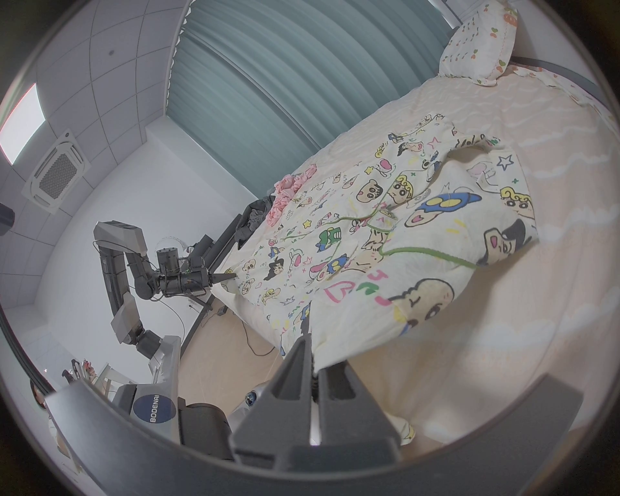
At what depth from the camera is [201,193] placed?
8.529ft

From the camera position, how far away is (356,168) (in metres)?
0.38

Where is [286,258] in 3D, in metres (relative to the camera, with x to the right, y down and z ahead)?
(-0.051, 0.022, 0.370)

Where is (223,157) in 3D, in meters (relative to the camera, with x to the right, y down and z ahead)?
(-1.433, -1.512, 2.386)

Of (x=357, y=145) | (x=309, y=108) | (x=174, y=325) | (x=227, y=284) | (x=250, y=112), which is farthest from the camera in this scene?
(x=174, y=325)

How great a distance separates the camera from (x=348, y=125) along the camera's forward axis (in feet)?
4.43

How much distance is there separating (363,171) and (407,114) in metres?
0.35

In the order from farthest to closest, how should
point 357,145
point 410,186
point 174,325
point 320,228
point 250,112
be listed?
point 174,325
point 250,112
point 357,145
point 320,228
point 410,186

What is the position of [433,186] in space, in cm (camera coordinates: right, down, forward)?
(16.2, -8.0, 18.0)

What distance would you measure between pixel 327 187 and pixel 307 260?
272mm

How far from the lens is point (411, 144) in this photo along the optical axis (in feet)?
0.83

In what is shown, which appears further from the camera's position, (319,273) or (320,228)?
(320,228)

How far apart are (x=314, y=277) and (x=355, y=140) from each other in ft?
2.41

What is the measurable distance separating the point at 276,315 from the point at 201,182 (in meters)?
3.04

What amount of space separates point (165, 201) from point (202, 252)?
1.17 m

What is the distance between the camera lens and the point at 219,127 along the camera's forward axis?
6.194ft

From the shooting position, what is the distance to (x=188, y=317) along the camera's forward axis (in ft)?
6.85

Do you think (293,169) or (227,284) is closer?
(227,284)

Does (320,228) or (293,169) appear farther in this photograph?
(293,169)

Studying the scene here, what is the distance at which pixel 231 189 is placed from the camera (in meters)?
2.64

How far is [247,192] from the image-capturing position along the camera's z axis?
2821 mm

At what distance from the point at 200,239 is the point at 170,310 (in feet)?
4.10

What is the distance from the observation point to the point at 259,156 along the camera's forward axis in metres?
2.12
